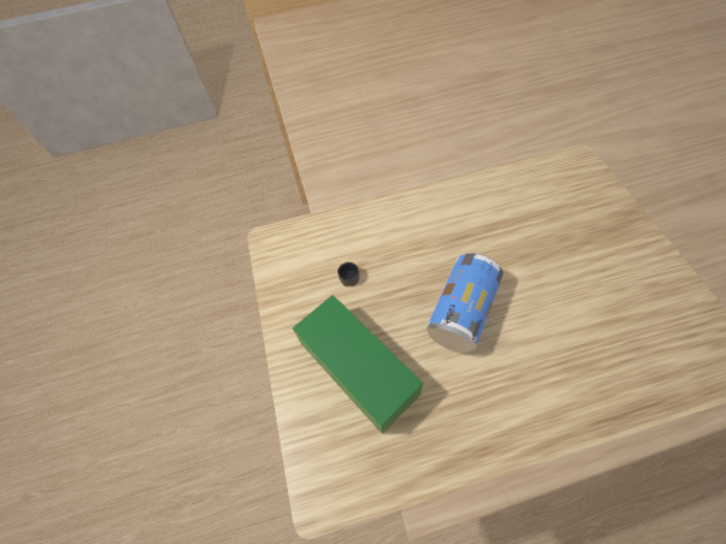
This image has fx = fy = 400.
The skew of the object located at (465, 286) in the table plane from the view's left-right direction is 63°.
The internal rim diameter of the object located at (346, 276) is 1.1 inches.
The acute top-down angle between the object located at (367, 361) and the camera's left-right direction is 47°.
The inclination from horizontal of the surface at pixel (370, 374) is 0°.
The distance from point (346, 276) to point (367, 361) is 6.4 inches.
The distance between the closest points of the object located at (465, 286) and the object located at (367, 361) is 2.3 inches.
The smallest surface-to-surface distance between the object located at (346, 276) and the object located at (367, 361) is 1.7 inches.
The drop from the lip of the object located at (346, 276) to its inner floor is 0.7 inches.
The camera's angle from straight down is 31°.
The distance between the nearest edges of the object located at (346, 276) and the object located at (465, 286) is 4.8 inches.
